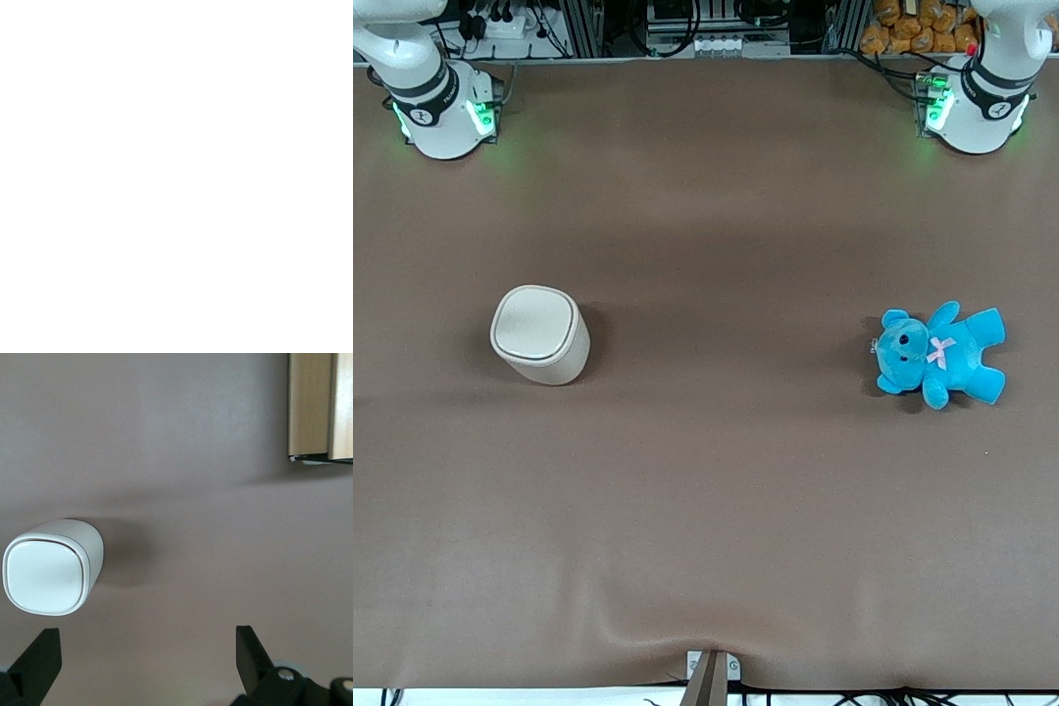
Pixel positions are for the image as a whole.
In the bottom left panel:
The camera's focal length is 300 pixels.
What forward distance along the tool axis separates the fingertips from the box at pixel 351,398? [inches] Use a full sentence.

Along the gripper's pointing direction, the box at pixel 351,398 lies ahead of the fingertips by 9.1 in.

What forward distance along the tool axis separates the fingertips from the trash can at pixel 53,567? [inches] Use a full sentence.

Along the gripper's pointing direction, the trash can at pixel 53,567 lies ahead of the fingertips by 10.9 in.

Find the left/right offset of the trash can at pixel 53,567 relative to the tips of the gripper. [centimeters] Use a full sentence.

The side-to-side move that centers the gripper on the trash can at pixel 53,567 is 16.4 cm left.

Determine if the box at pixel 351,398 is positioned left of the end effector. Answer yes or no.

No

